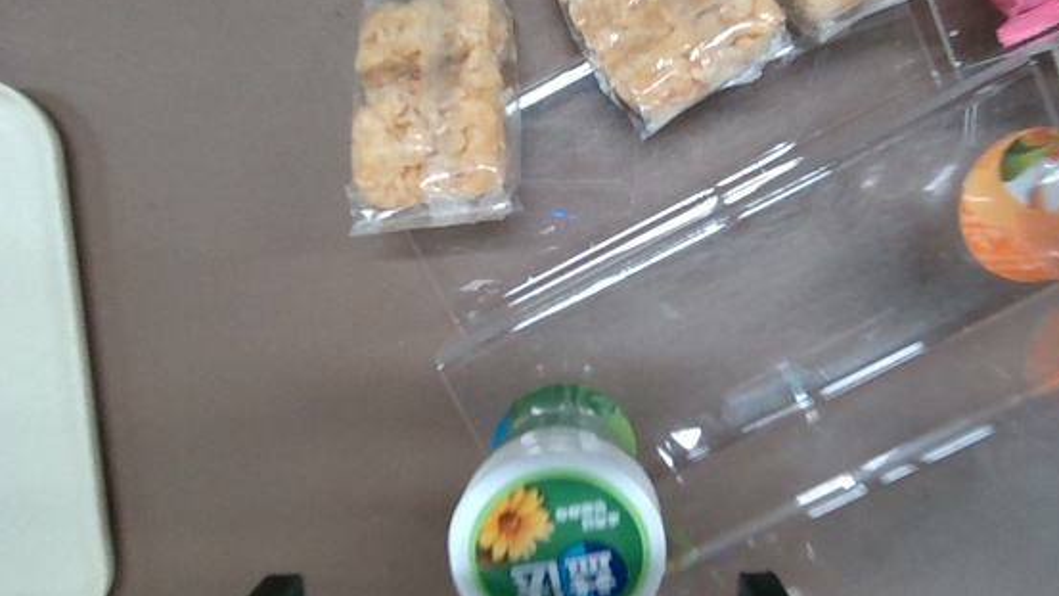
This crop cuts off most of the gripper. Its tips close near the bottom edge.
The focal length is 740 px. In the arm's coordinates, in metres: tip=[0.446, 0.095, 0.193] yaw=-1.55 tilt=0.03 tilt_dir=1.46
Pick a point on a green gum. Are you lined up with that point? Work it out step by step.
Green gum: at (558, 543)
Going straight down, the gripper lands at: (540, 528)
Error right in the picture ≈ 0.005 m
Error up in the picture ≈ -0.004 m
Picture right, in the arm's axes = (cos(yaw), sin(yaw)) = (cos(-1.55), sin(-1.55)) = (0.021, -1.000)
Picture up, in the arm's axes = (-sin(yaw), cos(yaw)) = (1.000, 0.021)
Move = error right × picture right + error up × picture up = 0.005 × (0.021, -1.000) + (-0.004) × (1.000, 0.021) = (-0.004, -0.005) m
Goal = tip + move = (0.446, 0.095) + (-0.004, -0.005) = (0.442, 0.090) m
Distance to move = √((-0.004)² + (-0.005)²) = 0.006 m
Lined up (within 0.02 m)? 0.006 < 0.02, so yes
